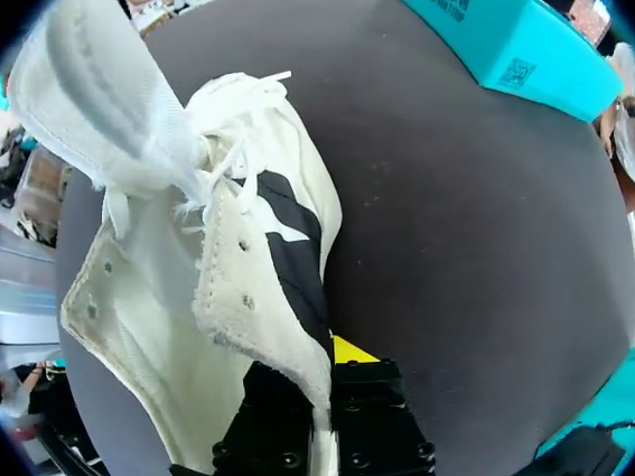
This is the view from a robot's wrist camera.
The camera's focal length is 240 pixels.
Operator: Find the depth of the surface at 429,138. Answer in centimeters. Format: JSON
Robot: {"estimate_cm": 17}
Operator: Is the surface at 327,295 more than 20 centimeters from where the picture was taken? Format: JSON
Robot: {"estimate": false}
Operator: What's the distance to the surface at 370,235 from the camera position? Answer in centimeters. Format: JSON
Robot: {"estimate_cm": 15}
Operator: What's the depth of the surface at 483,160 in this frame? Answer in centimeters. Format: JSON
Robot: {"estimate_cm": 16}
